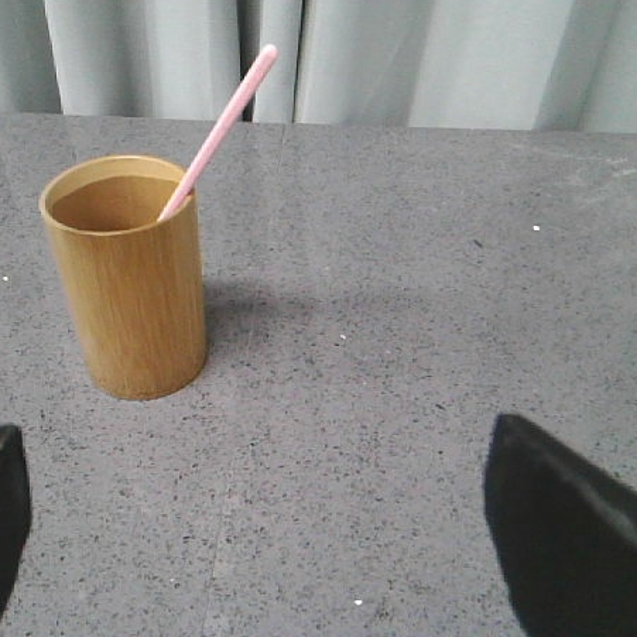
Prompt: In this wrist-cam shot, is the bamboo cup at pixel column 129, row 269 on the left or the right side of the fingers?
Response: left

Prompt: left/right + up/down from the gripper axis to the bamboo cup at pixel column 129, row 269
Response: It's 70 mm left and 49 mm down.

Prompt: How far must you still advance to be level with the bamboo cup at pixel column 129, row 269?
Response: Around 240 mm forward.

